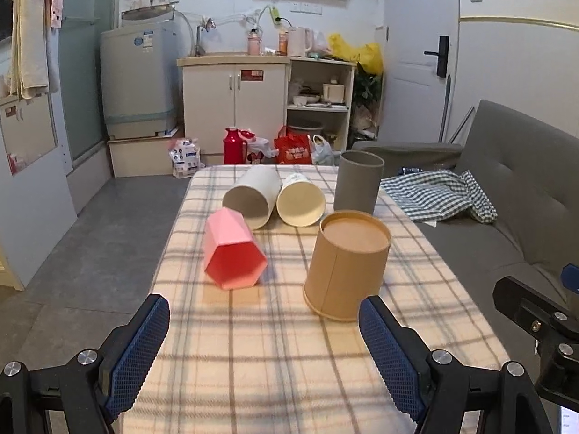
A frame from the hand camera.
[INFO] Euclidean distance the pink box at (233, 257) to the white cup at (301, 202): 6.7 in
[INFO] the brown paper cup at (353, 242) → the grey cup at (361, 169) length: 6.8 in
[INFO] length estimate for the brown paper cup at (353, 242): 4.6 in
